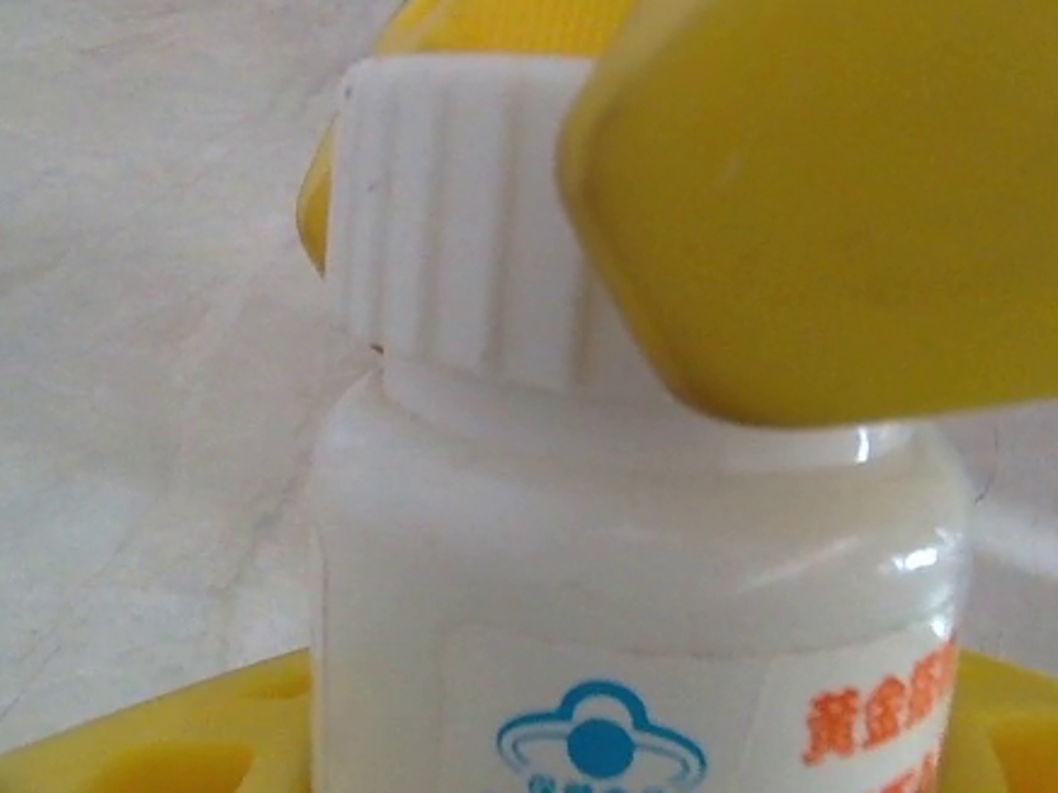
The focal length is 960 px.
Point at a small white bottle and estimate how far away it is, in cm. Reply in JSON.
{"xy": [632, 588], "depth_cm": 5.0}
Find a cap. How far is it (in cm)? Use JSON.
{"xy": [464, 236], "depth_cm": 5.2}
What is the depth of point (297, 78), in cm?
51.3
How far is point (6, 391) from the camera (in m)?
0.357
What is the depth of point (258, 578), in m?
0.338
